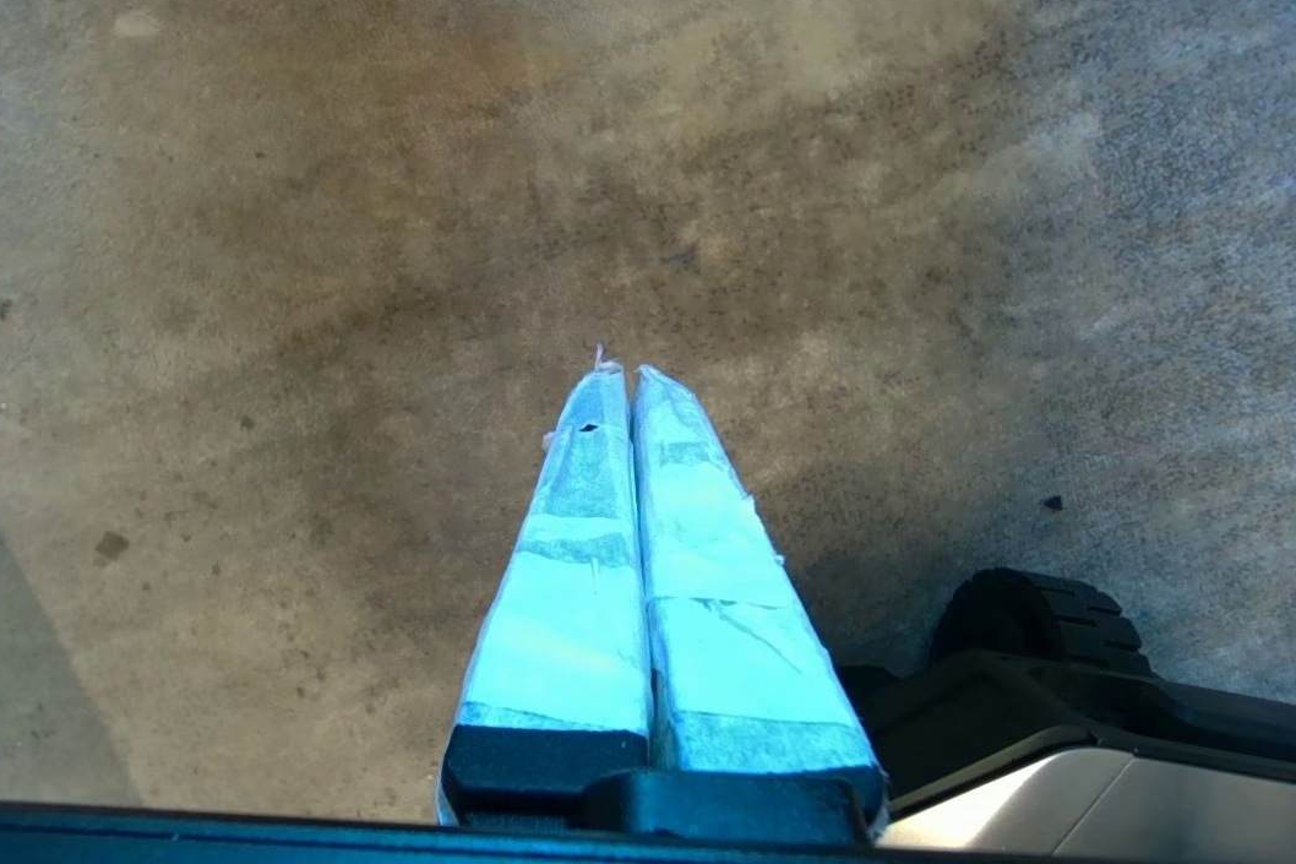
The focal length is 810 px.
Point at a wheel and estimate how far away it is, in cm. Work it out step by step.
Location: (1022, 614)
Edge pixels: (943, 613), (1133, 626)
Apparent size = √((1133 − 943)² + (626 − 613)²) = 190 px
Real size ≈ 11.6 cm
Depth = focal length × real size ÷ apparent size = 810 × 11.6 ÷ 190 = 49.5 cm
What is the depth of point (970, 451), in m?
0.545
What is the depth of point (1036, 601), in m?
0.472
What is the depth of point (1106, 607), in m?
0.471
